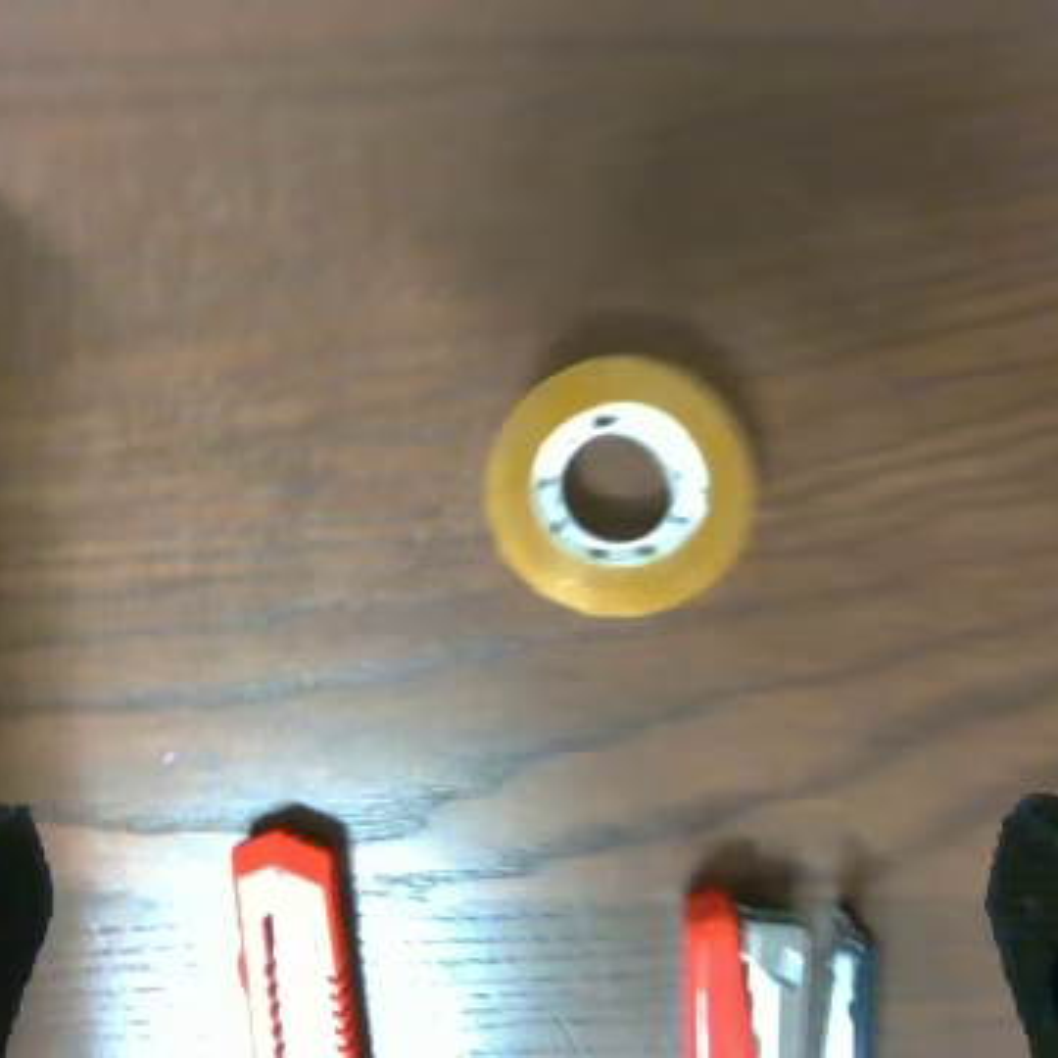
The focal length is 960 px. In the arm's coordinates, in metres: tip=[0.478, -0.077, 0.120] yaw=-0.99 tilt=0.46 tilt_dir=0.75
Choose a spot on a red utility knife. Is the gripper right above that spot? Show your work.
Red utility knife: pixel (289, 880)
Where the gripper would land: (541, 689)
Offset right in the image ≈ -0.057 m
Offset up in the image ≈ -0.045 m
Image right, in the arm's axes = (cos(yaw), sin(yaw)) = (cos(-0.99), sin(-0.99)) = (0.549, -0.836)
Image up, in the arm's axes = (-sin(yaw), cos(yaw)) = (0.836, 0.549)
Move = offset right * image right + offset up * image up = -0.057 * (0.549, -0.836) + (-0.045) * (0.836, 0.549) = (-0.069, 0.023) m
New position = tip + move = (0.478, -0.077) + (-0.069, 0.023) = (0.409, -0.054) m
Distance to move = sqrt((-0.069)^2 + 0.023^2) = 0.073 m
Lined up (within 0.02 m)? 0.073 >= 0.02, so no
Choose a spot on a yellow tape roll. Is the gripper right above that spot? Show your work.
Yellow tape roll: pixel (630, 398)
Where the gripper would land: (541, 689)
Offset right in the image ≈ 0.019 m
Offset up in the image ≈ 0.064 m
Image right, in the arm's axes = (cos(yaw), sin(yaw)) = (cos(-0.99), sin(-0.99)) = (0.549, -0.836)
Image up, in the arm's axes = (-sin(yaw), cos(yaw)) = (0.836, 0.549)
Move = offset right * image right + offset up * image up = 0.019 * (0.549, -0.836) + 0.064 * (0.836, 0.549) = (0.064, 0.019) m
New position = tip + move = (0.478, -0.077) + (0.064, 0.019) = (0.542, -0.058) m
Distance to move = sqrt(0.064^2 + 0.019^2) = 0.067 m
Lined up (within 0.02 m)? 0.067 >= 0.02, so no
